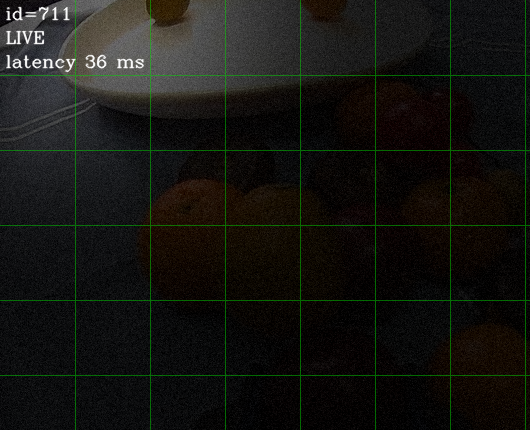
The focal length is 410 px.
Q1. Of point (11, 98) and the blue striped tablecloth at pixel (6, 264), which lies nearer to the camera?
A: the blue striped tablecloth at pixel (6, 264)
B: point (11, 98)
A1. A

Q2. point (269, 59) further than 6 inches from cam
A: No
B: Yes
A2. B

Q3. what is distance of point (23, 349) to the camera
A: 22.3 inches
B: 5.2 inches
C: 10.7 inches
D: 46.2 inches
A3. B

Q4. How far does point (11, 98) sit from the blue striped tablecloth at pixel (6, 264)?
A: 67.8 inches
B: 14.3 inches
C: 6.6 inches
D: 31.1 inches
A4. C

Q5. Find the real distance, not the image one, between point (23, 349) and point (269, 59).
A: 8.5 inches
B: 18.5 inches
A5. A

